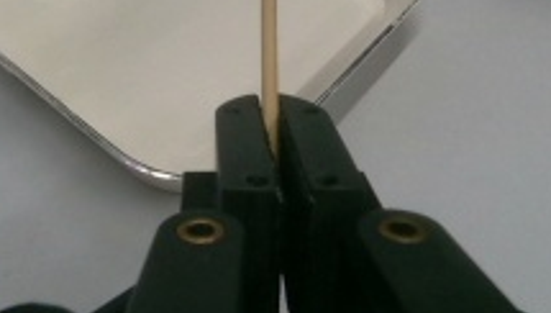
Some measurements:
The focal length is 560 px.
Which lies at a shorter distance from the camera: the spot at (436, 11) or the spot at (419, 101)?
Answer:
spot at (419, 101)
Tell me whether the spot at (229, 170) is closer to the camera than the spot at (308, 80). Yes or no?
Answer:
Yes.
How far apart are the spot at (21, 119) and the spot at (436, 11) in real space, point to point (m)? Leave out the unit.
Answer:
0.170
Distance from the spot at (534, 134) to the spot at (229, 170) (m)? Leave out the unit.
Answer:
0.158
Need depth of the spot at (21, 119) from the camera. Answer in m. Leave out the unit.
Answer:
0.162
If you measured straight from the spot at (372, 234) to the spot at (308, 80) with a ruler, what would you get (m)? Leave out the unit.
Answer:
0.130
